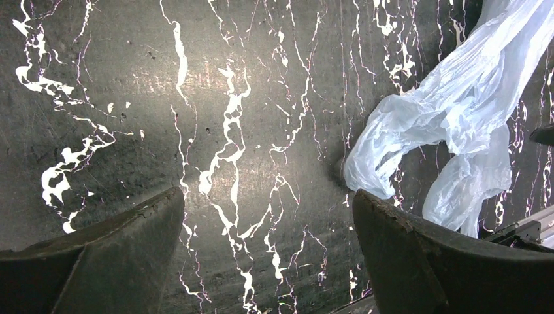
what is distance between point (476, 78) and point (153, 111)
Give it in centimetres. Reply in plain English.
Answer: It's about 31.6 cm.
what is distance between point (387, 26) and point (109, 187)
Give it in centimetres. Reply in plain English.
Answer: It's about 31.6 cm.
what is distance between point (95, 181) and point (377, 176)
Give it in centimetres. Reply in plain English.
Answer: It's about 23.9 cm.
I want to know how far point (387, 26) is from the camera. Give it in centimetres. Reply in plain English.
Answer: That's 30.9 cm.
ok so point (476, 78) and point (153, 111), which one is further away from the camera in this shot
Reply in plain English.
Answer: I'd go with point (476, 78).
